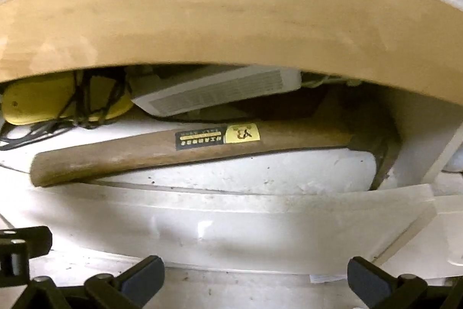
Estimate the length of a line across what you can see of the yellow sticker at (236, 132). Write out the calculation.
Physical size ≈ 2.6 cm
Edge pixels: (224, 134), (258, 131)
Size in pixels = sqrt((258 - 224)^2 + (134 - 131)^2) = 34 px
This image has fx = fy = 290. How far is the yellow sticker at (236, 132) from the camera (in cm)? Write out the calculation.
Distance = focal length * physical size / size in pixels = 290 * 2.6 / 34 = 22.2 cm
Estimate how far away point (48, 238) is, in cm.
14.1
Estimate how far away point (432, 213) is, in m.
0.180
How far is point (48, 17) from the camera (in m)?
0.082
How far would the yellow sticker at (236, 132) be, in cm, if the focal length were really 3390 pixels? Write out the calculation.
Distance = focal length * physical size / size in pixels = 3390 * 2.6 / 34 = 259.2 cm
